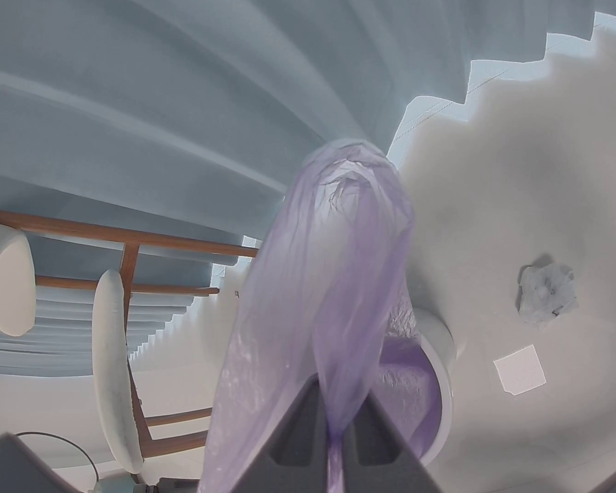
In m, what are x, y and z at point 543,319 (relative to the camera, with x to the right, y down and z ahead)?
(0.355, 0.112, 0.247)

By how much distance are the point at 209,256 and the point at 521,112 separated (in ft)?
3.038

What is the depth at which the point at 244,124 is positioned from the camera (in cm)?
39.6

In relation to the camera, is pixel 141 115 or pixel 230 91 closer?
pixel 141 115

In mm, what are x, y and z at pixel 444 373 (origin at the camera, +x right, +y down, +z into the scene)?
(128, 122, 188)

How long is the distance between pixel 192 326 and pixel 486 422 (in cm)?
112.6

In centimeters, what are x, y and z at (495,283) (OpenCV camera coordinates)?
(33.5, 6.5, 34.6)

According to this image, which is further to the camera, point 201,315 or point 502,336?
point 201,315

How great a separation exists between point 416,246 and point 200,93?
1.589ft

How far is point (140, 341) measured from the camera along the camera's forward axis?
1.388 meters

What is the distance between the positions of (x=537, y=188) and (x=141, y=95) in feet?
2.184

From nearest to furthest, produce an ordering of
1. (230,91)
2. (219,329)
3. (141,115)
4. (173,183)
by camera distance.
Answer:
1. (141,115)
2. (230,91)
3. (173,183)
4. (219,329)

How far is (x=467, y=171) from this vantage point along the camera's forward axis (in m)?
0.411

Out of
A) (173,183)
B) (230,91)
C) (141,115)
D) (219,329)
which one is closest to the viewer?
(141,115)

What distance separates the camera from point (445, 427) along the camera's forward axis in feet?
0.571

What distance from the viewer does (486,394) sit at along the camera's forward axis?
0.312 m

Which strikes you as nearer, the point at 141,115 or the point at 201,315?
the point at 141,115

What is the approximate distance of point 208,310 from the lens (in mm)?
942

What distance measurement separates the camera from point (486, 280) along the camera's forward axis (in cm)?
35.7

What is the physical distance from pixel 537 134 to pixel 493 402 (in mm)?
529

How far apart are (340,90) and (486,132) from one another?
332 mm

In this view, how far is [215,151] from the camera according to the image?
377 millimetres

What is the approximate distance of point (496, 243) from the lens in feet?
1.169
